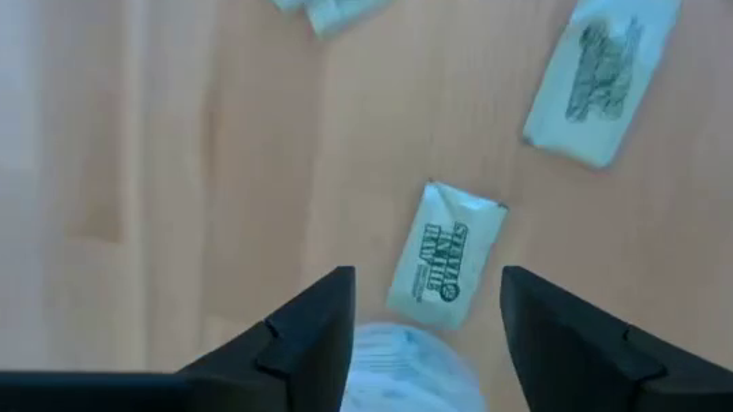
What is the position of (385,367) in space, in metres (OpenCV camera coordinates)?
(0.007, 0.058, 0.157)

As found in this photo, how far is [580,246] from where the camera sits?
0.17 meters

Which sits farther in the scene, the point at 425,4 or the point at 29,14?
the point at 29,14

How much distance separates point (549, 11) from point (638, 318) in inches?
4.87

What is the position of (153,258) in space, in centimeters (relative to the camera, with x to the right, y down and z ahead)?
(-10.3, 2.5, 21.5)

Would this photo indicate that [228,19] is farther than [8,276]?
No

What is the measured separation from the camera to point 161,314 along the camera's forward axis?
0.724 ft

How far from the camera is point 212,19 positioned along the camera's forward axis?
18.4 cm

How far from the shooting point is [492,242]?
179 millimetres

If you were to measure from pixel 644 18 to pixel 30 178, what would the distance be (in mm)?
277

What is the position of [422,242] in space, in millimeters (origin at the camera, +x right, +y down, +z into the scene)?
(23, 15, 185)

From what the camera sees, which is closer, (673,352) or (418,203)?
(673,352)

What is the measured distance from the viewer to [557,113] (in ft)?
0.54

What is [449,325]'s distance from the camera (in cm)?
19.0

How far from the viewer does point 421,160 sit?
178mm

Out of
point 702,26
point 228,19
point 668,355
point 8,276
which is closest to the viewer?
point 668,355

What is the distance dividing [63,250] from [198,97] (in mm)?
112

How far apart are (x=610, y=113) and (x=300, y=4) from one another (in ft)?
0.41

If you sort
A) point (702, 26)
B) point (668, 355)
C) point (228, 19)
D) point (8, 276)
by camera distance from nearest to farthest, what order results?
point (668, 355) < point (702, 26) < point (228, 19) < point (8, 276)

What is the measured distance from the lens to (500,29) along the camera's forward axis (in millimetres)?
162

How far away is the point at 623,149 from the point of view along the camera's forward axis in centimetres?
16.1

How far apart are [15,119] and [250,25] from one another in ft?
0.43
